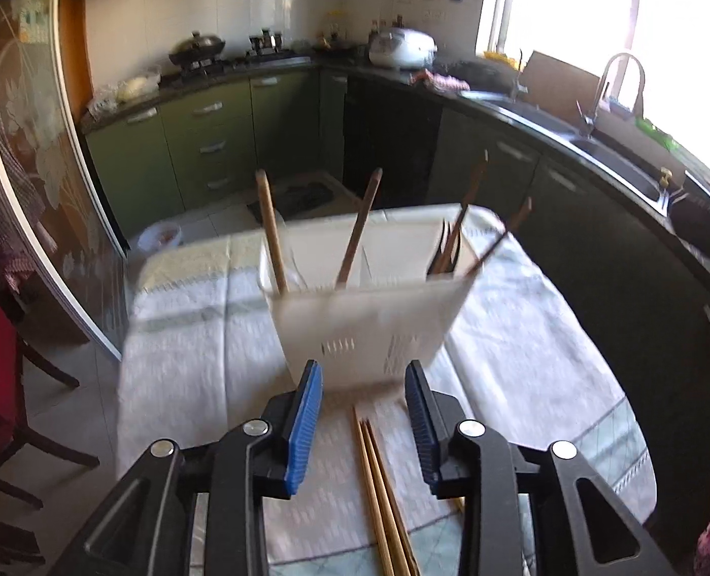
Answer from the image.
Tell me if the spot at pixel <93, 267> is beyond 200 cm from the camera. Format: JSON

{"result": false}

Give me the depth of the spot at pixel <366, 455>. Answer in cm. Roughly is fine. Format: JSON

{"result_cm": 26}

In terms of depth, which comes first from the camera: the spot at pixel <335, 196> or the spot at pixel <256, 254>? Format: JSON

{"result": "spot at pixel <256, 254>"}

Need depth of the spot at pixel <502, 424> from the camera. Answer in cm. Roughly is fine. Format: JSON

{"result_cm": 28}

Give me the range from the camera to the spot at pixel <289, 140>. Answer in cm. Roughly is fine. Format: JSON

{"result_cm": 166}

